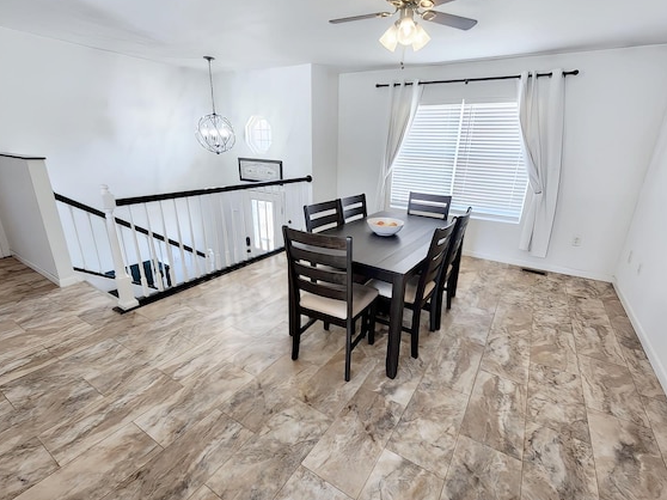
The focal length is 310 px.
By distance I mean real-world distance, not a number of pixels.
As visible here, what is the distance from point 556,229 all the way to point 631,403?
2.25 metres

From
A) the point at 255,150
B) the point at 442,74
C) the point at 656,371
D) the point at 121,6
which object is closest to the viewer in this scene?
the point at 656,371

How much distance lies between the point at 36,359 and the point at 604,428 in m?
3.50

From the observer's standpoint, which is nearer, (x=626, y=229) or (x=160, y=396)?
(x=160, y=396)

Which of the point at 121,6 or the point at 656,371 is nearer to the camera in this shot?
the point at 656,371

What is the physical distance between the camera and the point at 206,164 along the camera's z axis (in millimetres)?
5579

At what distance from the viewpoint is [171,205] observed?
5062 millimetres

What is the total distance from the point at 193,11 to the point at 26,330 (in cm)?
276

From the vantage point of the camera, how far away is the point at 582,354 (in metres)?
2.25

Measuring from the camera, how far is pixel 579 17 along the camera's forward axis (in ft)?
7.33

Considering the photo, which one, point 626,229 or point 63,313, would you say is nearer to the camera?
point 63,313

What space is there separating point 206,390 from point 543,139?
394cm

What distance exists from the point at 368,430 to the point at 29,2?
13.0 ft

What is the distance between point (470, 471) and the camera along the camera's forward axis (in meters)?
1.45

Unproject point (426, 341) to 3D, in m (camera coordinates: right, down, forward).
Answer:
(0.73, 0.71, 2.41)

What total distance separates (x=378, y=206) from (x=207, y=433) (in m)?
3.63

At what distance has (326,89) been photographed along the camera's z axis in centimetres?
447

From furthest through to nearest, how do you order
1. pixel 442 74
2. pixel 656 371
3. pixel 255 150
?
pixel 255 150
pixel 442 74
pixel 656 371

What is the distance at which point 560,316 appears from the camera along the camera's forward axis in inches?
108

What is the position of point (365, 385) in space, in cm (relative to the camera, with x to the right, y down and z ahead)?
(20, 85, 197)

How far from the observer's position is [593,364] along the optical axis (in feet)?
7.05

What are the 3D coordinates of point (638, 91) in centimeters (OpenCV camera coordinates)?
(295, -153, 290)

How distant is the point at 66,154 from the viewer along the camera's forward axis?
3.93 meters
